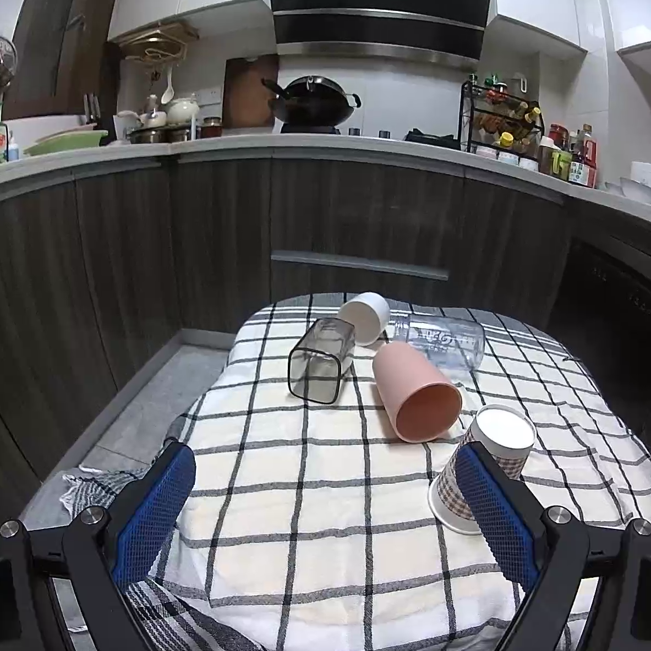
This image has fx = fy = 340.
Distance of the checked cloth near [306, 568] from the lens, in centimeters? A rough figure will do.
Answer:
21
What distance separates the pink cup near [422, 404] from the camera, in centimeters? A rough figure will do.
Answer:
34
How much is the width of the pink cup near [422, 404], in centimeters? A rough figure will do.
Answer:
7
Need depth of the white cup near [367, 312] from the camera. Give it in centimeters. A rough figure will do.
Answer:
47
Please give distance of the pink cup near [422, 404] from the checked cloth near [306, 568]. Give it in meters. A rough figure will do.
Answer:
0.21
